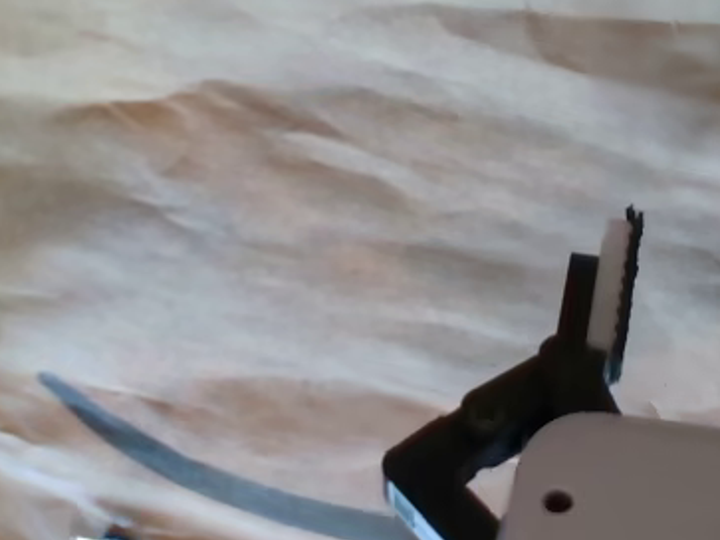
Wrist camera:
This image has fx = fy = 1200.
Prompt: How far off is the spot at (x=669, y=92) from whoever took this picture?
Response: 276 millimetres

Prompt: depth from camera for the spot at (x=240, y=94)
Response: 311 millimetres

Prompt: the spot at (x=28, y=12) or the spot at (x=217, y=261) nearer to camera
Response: The spot at (x=28, y=12)

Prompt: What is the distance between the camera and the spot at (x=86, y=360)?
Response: 426 millimetres

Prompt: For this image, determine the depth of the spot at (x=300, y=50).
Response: 292 millimetres

